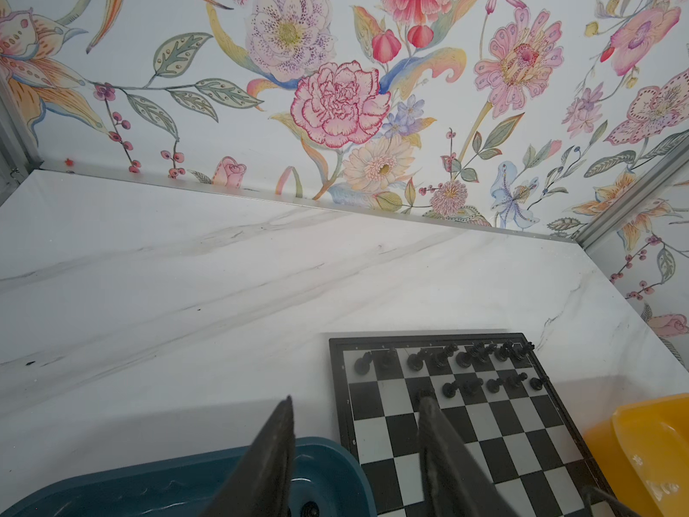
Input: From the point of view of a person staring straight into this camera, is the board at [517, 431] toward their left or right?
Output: Left
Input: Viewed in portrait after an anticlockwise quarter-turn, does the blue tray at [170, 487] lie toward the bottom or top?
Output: Bottom
